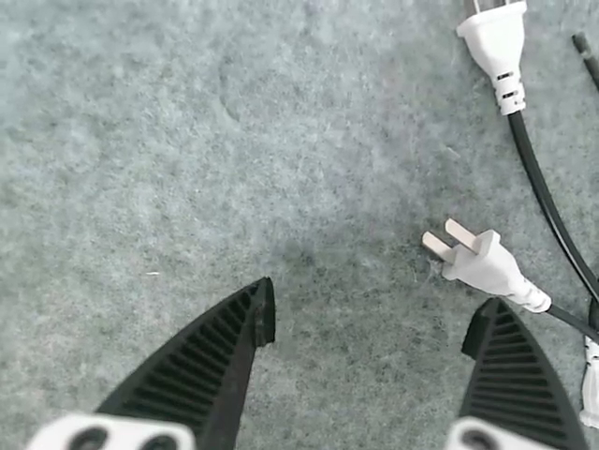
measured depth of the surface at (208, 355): 9.9 cm
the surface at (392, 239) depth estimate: 16.9 cm
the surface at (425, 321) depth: 17.2 cm
